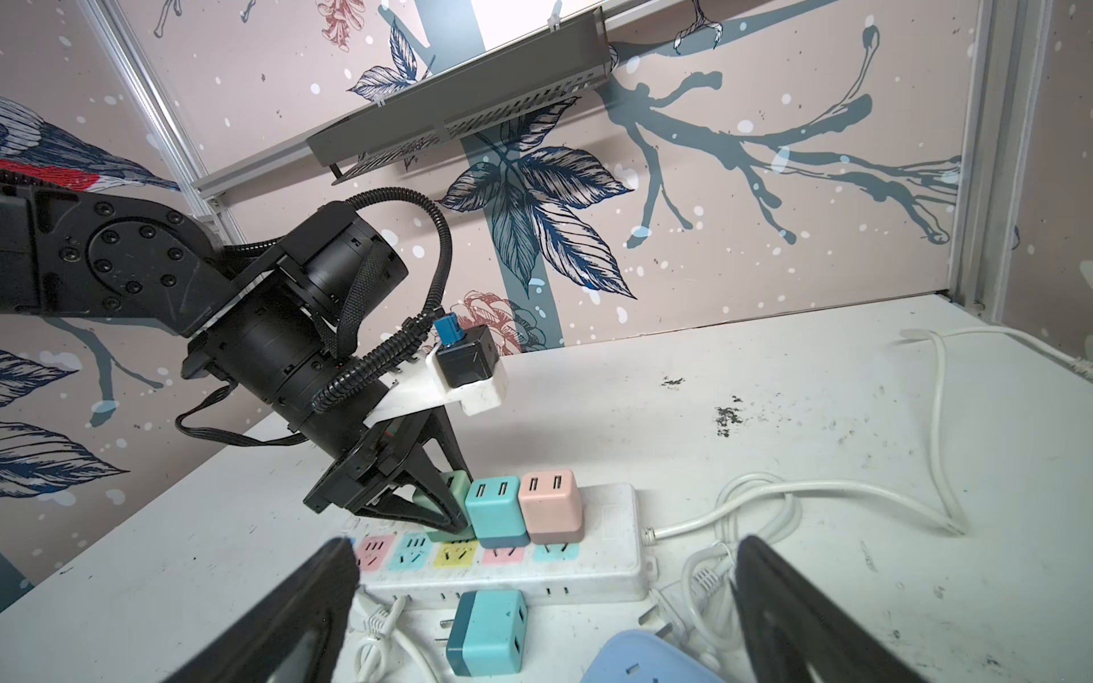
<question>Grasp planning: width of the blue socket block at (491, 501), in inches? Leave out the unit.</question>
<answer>1.6</answer>
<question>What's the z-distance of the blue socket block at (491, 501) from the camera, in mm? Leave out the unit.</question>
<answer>282</answer>
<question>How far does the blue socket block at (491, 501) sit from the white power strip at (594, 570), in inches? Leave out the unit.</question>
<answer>3.3</answer>
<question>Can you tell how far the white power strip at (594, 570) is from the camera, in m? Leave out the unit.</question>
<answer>0.262</answer>
